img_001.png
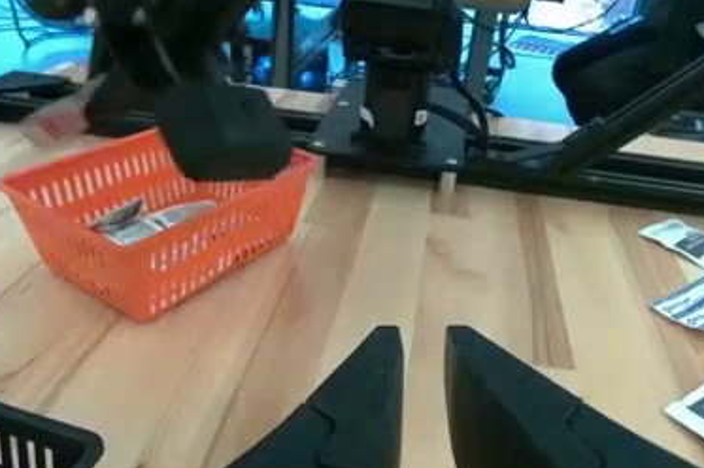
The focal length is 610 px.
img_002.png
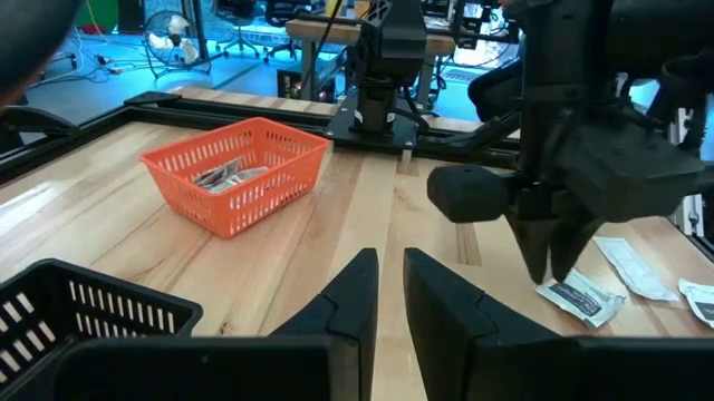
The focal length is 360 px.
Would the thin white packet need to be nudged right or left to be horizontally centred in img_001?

left

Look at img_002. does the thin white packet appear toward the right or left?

right

